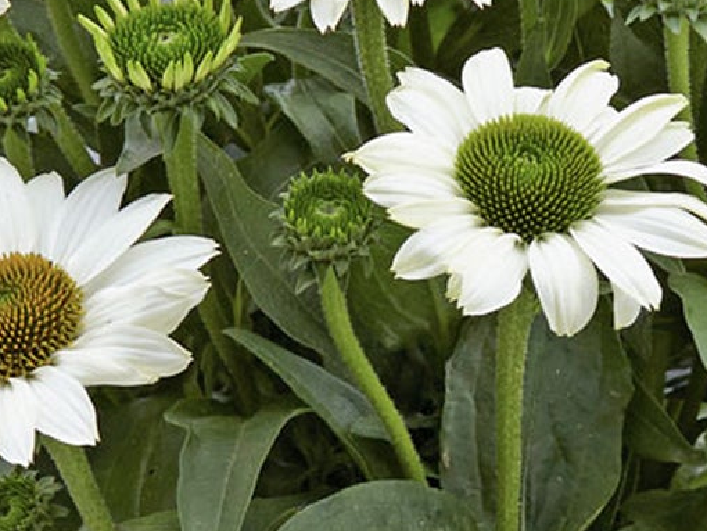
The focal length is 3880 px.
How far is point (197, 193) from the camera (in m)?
0.81
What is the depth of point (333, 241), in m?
0.76
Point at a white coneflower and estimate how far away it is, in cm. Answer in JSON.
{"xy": [9, 316], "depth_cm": 75.8}
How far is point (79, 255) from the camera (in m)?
0.78
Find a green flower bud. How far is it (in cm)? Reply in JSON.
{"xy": [168, 51], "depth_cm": 76.2}
